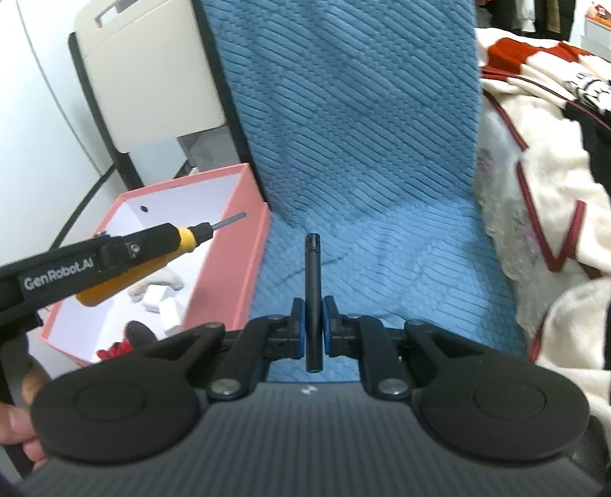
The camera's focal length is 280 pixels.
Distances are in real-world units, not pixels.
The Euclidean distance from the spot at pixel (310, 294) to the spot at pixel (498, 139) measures 15.2 inches.
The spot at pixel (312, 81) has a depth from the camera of 13.4 inches.
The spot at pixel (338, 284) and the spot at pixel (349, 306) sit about 1.5 inches from each other.
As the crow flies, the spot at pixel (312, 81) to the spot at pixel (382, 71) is 3.8 inches.
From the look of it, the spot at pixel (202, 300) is 11.3 inches from the camera.
